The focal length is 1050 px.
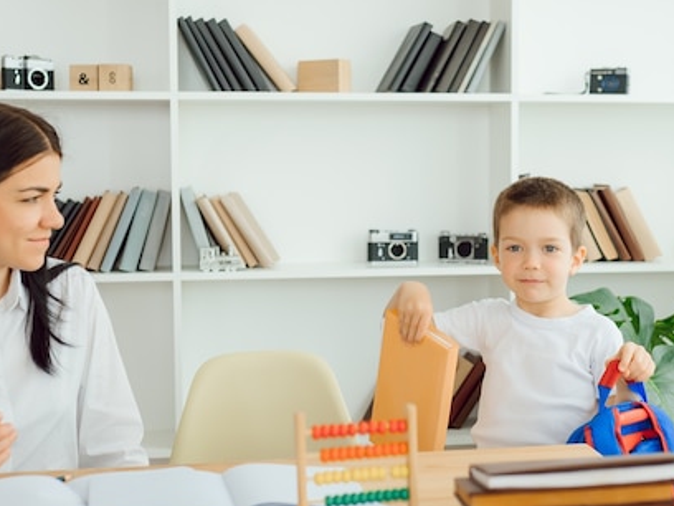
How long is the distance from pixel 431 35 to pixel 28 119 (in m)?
1.72

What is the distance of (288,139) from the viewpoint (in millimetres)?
3529

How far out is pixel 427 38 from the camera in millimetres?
3379

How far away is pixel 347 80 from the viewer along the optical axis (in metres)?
3.34

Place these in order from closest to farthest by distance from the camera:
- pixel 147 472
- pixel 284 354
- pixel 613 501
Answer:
pixel 613 501 → pixel 147 472 → pixel 284 354

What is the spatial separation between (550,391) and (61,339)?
40.7 inches

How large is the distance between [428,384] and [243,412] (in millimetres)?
548

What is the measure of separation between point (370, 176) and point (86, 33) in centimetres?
104

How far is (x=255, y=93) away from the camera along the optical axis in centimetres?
319

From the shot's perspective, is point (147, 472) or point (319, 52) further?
point (319, 52)

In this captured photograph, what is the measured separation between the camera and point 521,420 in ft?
7.34

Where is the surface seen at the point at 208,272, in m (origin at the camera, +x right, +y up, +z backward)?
(-0.39, -0.06, -3.22)

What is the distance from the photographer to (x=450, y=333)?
244cm

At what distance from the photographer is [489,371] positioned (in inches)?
93.1

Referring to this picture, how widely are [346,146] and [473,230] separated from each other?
1.72 ft

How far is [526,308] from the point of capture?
2.41 metres

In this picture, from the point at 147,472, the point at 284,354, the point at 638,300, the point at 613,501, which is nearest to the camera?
the point at 613,501

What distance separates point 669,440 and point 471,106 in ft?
6.11

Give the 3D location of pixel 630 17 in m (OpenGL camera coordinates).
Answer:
(1.01, 0.81, -3.70)

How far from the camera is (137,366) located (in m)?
3.47

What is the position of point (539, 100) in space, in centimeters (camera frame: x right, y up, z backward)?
(63, 48, -332)

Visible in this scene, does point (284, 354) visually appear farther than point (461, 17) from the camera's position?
No

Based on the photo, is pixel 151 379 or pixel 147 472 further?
pixel 151 379
